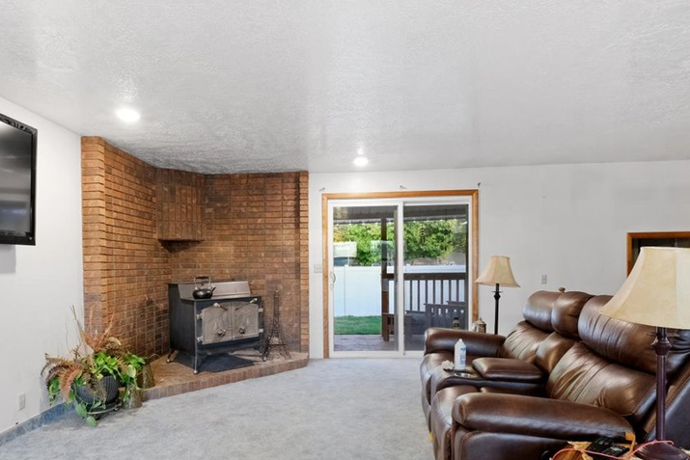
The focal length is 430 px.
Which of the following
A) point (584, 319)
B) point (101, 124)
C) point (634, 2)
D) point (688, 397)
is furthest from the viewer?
point (101, 124)

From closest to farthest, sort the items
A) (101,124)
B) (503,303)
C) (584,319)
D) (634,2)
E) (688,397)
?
(688,397) → (634,2) → (584,319) → (101,124) → (503,303)

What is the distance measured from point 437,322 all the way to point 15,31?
488 centimetres

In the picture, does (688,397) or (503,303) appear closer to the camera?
(688,397)

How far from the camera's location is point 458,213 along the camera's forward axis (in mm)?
5475

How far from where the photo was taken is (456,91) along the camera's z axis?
2981 millimetres

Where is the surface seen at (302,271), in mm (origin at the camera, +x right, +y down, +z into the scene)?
(-542, 526, 5259)

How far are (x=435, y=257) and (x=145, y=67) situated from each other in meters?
3.99

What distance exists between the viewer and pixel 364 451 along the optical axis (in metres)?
2.64

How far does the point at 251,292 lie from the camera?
5.29 metres

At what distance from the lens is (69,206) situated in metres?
3.50

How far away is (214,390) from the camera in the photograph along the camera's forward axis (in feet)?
12.8

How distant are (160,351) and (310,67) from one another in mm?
3785

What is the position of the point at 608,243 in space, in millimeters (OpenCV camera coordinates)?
(2993, 182, 5220)

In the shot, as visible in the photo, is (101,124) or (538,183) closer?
(101,124)

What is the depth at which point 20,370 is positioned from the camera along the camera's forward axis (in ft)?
9.25

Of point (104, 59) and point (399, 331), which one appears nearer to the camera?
point (104, 59)

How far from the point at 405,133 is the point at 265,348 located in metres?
2.91

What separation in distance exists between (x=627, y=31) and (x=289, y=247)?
391cm

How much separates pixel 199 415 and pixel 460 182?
3.91 meters

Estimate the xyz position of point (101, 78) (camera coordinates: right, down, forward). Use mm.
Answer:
(-1467, -902, 2549)

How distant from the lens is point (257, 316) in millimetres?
4766

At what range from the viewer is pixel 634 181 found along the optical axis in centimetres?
524
